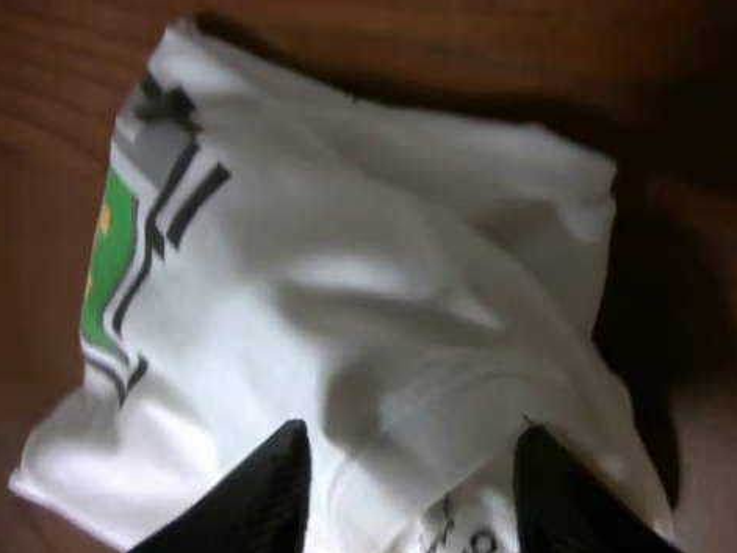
Which lies at a shorter distance from the camera: the T-shirt @ 388,262 or the surface at 0,332? Reply in plain English.
The T-shirt @ 388,262 is in front.
Depth estimate for the surface at 650,301, please. Reply in plain English.
I'd estimate 13.6 cm.
Distance of the surface at 631,90 from the lens? Reply in plain English.
That's 13.0 cm.
Depth reading at the surface at 573,227? Reply in plain English.
It's roughly 12.4 cm from the lens.
Depth check: is the surface at 534,307 in front of the surface at 424,113 from the camera's point of view?
yes
